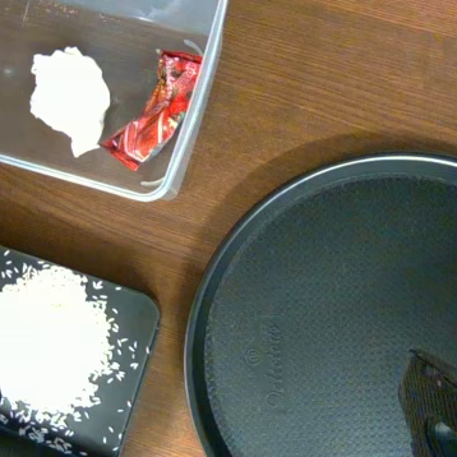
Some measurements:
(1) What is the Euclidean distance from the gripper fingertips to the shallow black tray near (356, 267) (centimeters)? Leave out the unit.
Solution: 31.0
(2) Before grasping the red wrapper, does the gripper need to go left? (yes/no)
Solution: yes
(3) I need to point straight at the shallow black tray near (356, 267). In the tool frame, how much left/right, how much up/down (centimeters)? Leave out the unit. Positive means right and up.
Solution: [13.8, -12.3]
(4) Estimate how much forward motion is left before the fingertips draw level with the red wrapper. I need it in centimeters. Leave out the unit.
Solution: 30.2
